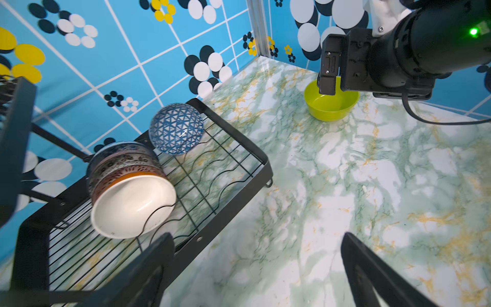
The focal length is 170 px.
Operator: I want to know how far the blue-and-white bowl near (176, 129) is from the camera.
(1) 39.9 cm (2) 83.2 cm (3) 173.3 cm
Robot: (1)
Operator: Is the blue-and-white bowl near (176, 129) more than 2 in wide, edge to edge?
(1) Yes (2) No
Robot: (1)
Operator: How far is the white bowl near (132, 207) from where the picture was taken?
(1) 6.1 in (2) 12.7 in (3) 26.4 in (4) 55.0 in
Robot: (2)
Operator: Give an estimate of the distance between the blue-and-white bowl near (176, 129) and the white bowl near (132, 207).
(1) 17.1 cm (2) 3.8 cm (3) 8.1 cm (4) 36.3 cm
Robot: (1)
